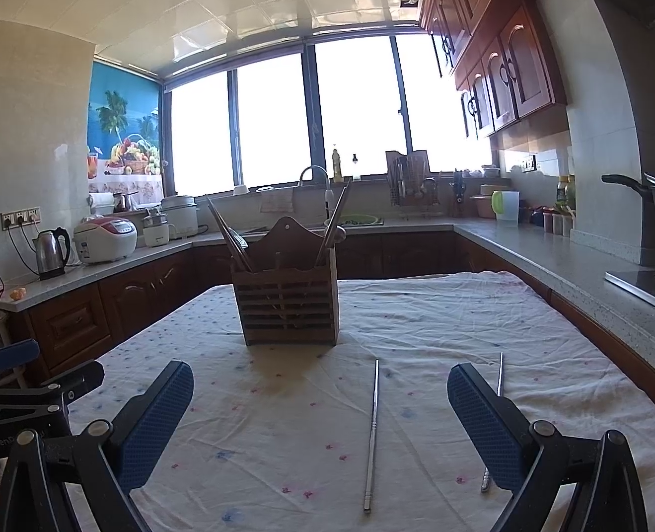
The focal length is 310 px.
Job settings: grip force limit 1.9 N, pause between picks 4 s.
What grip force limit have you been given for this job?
The grip force limit is 1.9 N.
What is the depth value of point (252,383)? Report lengths in inches. Roughly is fine. Answer in JSON.
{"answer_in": 13}
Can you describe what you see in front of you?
I see a kitchen with a cloth-covered table in the foreground, holding a slatted utensil holder and two thin metallic sticks. Counters with dark wooden cabinets run around the room below a row of bright windows, with a kettle and other appliances on the left. My gripper fingers, with blue pads, show at the lower left and lower right.
Find the difference in distance from the camera, point (385,106) versus point (554,196). Report lengths in inches. Roughly is fine. Answer in JSON.
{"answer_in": 32}
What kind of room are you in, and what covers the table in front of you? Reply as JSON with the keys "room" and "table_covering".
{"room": "kitchen", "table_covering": "white cloth with small colored spots"}
Give me the depth of the point seen at (286,304). Report lengths in inches. Roughly is fine. Answer in JSON.
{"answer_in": 17}
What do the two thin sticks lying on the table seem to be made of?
Shiny metal
